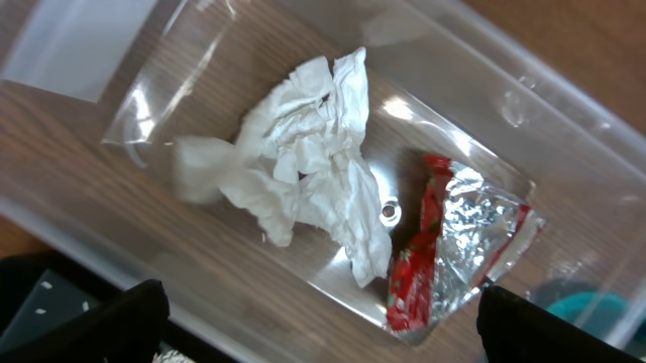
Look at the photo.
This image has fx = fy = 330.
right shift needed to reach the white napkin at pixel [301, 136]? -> No.
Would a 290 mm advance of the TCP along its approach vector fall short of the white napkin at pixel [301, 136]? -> No.
